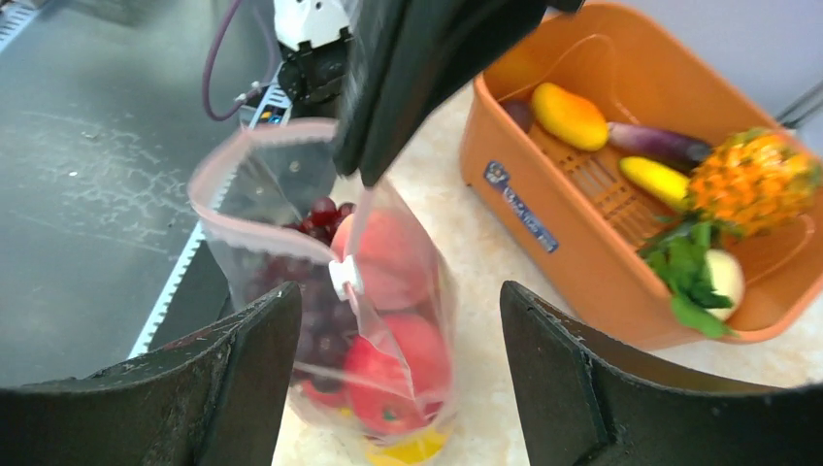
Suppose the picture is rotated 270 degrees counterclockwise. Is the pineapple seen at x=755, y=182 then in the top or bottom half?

bottom

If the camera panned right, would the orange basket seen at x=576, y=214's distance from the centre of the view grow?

no

